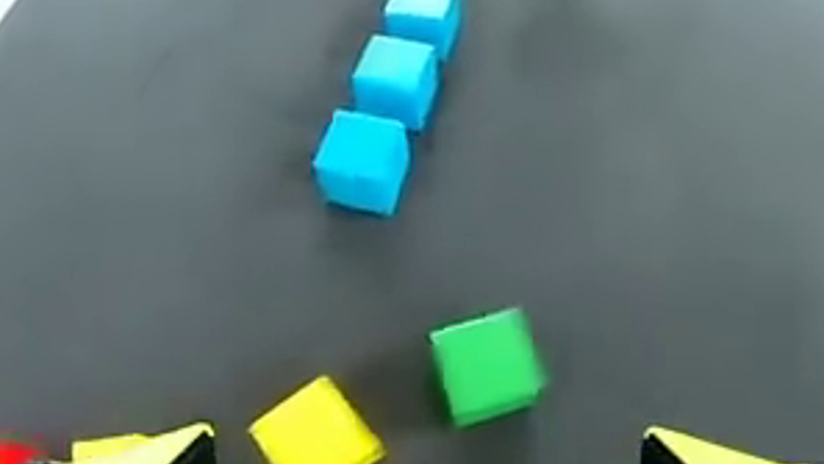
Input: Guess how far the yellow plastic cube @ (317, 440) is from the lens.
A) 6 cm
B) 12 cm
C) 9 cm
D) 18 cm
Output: D
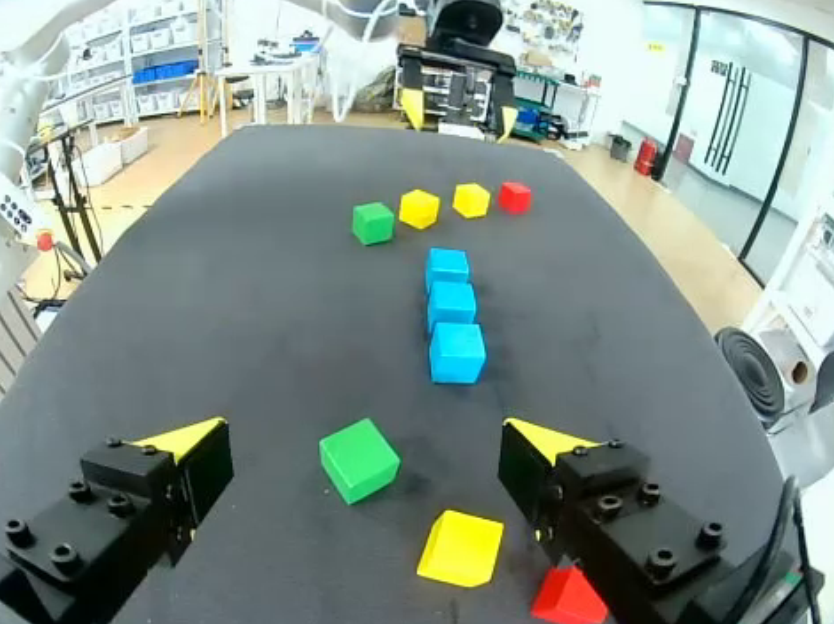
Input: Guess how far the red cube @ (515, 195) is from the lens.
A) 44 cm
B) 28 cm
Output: A
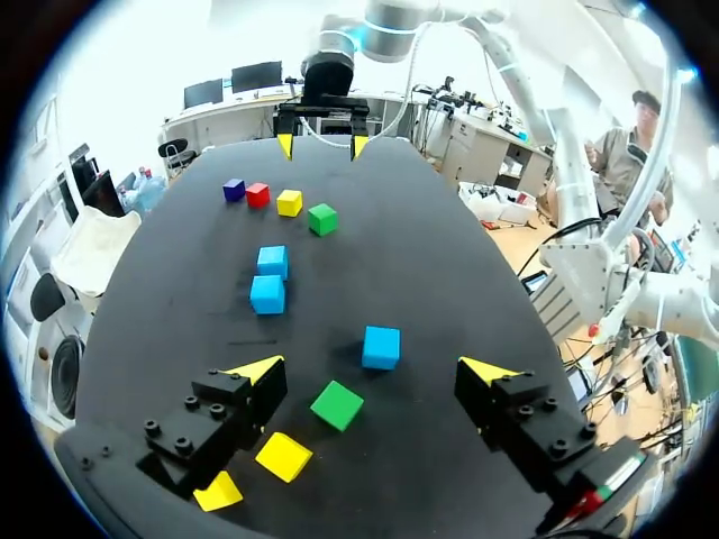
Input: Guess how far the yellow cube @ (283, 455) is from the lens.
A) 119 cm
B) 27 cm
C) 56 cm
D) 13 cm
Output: D
